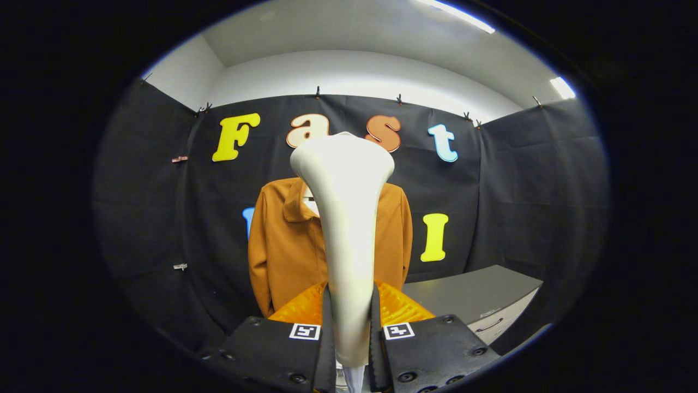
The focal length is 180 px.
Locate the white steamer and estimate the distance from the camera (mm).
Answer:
[349, 218], 112 mm

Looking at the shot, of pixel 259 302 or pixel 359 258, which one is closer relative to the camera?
pixel 359 258

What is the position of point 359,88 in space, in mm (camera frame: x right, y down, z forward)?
(42, -853, 918)

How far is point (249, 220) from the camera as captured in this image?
29.16 inches

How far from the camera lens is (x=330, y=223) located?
0.114m

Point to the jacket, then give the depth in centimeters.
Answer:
[283, 245], 40.4 centimeters

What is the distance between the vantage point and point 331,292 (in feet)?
0.364

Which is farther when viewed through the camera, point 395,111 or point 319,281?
point 395,111

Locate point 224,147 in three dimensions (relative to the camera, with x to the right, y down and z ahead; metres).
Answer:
(-0.695, -0.349, 0.735)

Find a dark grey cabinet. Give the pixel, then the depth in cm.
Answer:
[480, 297], 36.4 cm

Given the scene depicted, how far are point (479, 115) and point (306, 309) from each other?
1.746 metres

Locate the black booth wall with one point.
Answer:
(523, 191)

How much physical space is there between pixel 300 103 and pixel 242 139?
395mm

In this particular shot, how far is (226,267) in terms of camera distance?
0.679m

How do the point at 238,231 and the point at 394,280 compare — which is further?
the point at 238,231

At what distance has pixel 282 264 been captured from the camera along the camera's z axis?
394 mm

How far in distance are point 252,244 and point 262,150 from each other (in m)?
0.615

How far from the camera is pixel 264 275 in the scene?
383mm

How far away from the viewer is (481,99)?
1105mm

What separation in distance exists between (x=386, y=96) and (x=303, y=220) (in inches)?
41.32

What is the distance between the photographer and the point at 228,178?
0.734m
